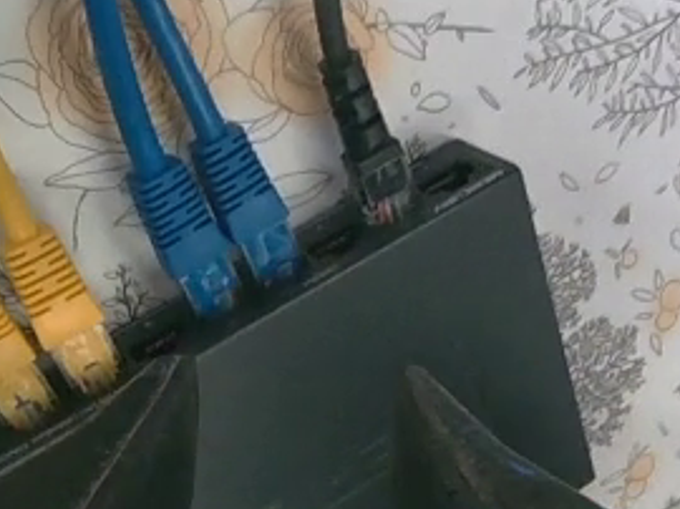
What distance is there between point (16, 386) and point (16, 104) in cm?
5.4

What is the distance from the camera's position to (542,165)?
251 millimetres

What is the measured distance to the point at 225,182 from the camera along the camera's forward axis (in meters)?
0.197

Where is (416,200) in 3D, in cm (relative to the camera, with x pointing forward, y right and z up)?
(21.5, 1.6, 1.2)

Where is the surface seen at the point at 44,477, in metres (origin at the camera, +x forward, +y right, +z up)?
(0.094, -0.029, -0.022)

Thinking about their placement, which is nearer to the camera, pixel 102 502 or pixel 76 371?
pixel 102 502

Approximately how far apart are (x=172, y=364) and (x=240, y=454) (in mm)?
74

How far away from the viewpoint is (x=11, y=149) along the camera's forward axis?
188 millimetres

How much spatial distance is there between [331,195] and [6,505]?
0.146 metres

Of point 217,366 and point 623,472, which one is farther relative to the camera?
point 623,472

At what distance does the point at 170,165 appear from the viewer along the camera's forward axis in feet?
0.627

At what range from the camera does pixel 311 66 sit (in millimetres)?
212

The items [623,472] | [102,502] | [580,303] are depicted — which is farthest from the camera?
[623,472]

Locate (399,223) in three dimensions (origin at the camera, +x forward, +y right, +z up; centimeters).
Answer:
(21.0, 1.2, 0.7)

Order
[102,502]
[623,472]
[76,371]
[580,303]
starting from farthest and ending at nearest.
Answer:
[623,472]
[580,303]
[76,371]
[102,502]

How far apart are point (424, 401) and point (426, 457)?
18mm

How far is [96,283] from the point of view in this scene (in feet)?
0.677

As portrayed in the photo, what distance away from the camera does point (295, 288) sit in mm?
202

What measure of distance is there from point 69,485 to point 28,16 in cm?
11.5

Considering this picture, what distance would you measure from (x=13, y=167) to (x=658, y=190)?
0.564ft

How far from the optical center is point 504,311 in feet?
0.746

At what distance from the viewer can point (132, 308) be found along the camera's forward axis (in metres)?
0.212

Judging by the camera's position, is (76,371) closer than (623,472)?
Yes
